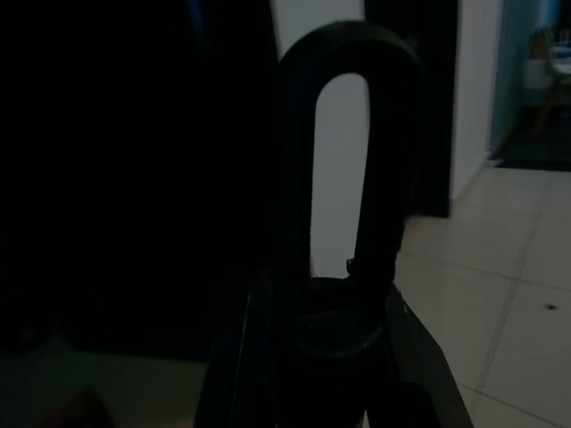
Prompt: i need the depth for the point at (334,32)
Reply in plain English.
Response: About 0.062 m from the camera.

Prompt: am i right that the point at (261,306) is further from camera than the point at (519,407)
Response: No

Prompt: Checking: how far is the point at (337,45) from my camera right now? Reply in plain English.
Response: Looks like 0.061 m.

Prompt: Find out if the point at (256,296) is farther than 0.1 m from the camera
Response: No

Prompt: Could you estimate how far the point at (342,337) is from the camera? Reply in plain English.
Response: Roughly 0.068 m from the viewpoint.

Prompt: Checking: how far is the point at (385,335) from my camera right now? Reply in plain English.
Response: I'd estimate 0.070 m.

